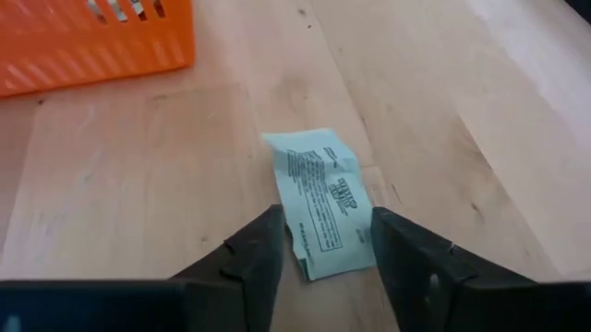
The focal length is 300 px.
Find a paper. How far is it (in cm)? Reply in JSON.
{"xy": [327, 206], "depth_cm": 11.9}
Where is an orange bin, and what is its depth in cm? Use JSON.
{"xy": [77, 41], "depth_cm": 13.4}
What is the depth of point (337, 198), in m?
0.121
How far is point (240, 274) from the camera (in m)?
0.060
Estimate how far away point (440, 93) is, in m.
0.145
